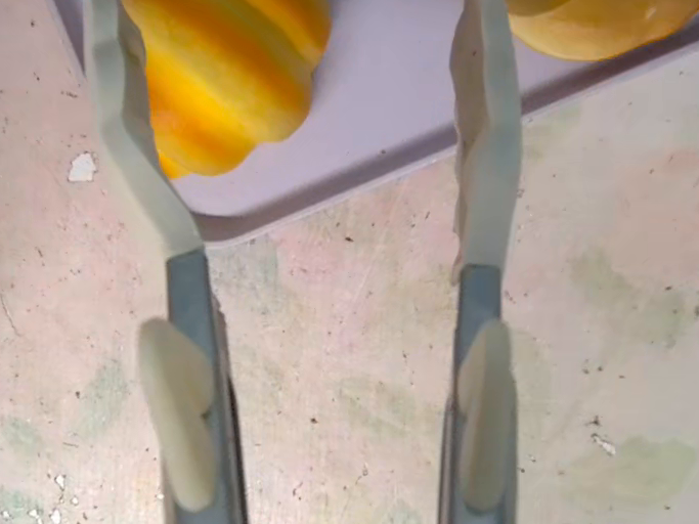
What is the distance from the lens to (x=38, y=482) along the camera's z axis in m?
0.286

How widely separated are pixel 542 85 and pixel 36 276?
20.6 cm

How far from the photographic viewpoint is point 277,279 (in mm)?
272

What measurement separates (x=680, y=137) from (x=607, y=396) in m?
0.093

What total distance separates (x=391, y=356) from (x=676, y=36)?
14.7 centimetres

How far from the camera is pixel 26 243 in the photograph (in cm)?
27.6

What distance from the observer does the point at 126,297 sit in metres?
0.276

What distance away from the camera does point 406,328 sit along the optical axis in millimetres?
271

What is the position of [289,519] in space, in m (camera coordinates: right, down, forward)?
(-0.025, 0.103, 0.281)

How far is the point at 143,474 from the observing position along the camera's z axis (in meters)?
0.283

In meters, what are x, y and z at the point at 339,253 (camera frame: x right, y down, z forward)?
(-0.003, -0.001, 0.270)

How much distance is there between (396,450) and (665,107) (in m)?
0.156

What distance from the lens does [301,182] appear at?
266 mm

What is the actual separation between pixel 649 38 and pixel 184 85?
0.152 meters

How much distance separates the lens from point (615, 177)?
261 mm

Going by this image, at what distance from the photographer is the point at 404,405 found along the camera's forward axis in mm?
273

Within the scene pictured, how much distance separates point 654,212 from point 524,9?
0.097 meters

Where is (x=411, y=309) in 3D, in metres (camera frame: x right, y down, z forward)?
(0.025, 0.019, 0.270)
